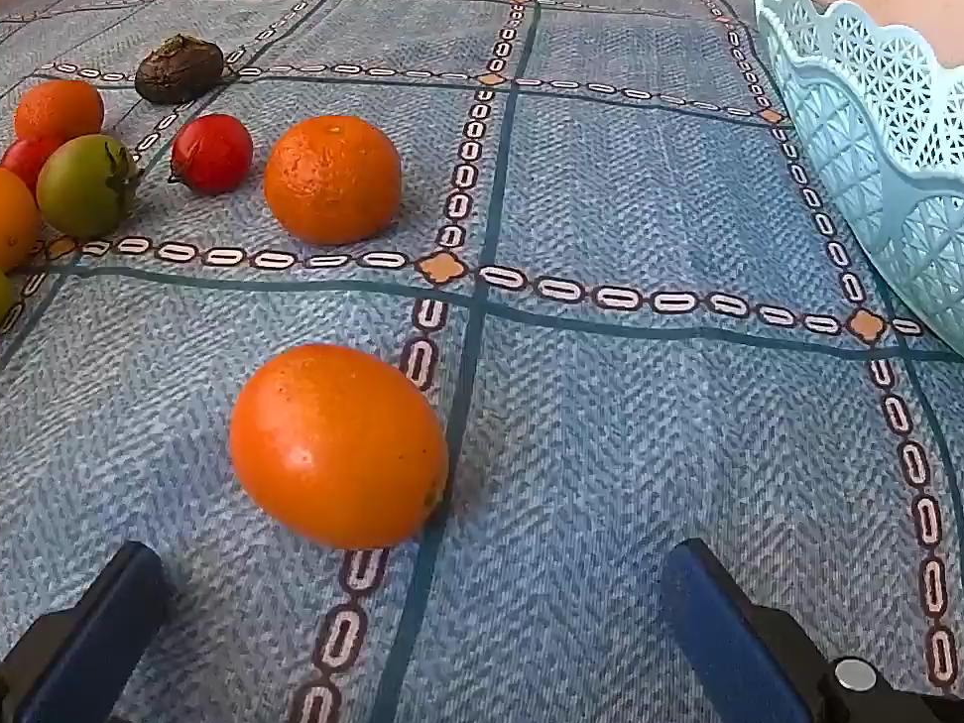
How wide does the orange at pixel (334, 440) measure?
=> 4.1 centimeters
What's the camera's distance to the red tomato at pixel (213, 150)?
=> 17.9 centimeters
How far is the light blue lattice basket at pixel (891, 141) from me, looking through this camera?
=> 9.2 centimeters
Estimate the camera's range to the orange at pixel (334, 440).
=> 10.0 centimeters
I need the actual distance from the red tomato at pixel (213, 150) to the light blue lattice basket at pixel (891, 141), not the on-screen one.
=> 18.8 centimeters
